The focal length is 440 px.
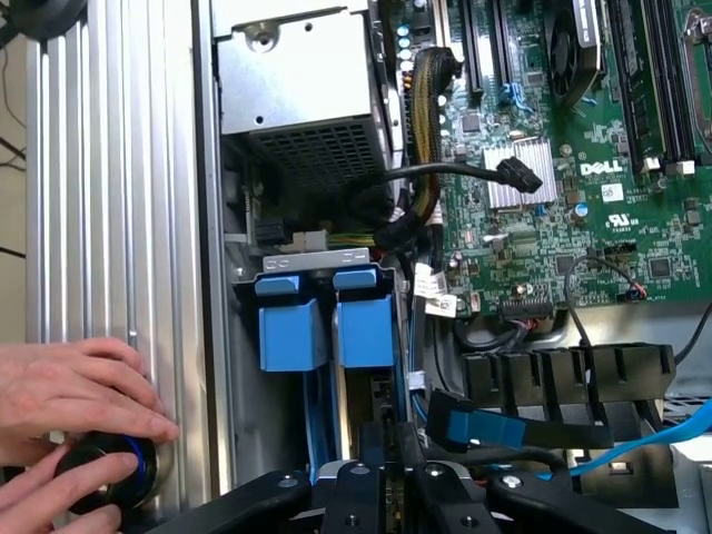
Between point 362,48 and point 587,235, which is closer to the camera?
point 362,48

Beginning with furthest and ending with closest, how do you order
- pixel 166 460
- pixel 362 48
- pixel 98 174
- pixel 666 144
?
pixel 98 174 > pixel 166 460 > pixel 666 144 > pixel 362 48

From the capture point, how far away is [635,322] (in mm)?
303

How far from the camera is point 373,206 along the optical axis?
0.997ft

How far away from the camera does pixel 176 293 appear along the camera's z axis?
36.6 centimetres

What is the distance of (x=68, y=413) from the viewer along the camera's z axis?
282mm

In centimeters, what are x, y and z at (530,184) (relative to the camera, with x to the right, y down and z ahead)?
(9.9, -5.0, 24.7)

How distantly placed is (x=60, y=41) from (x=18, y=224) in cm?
127.7

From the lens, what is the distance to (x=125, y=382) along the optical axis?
317 millimetres

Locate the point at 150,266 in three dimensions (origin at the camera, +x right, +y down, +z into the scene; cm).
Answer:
(-17.5, -0.5, 37.2)

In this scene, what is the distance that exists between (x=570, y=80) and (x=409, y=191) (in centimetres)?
12.1

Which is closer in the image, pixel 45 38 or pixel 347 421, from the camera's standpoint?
pixel 347 421

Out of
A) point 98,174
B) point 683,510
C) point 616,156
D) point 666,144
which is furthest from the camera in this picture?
point 98,174

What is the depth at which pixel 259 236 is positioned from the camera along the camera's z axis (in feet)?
0.66

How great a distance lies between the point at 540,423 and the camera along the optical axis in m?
0.14

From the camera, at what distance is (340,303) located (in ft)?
0.58

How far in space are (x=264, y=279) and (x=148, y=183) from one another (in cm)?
25.9

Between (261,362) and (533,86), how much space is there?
0.27 m

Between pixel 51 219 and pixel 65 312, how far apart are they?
8.5 centimetres

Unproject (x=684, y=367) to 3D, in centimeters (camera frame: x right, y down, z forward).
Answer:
(22.4, 6.5, 29.4)

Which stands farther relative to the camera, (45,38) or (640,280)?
(45,38)

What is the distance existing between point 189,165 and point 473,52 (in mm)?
245

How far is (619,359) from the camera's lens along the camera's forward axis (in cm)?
21.9
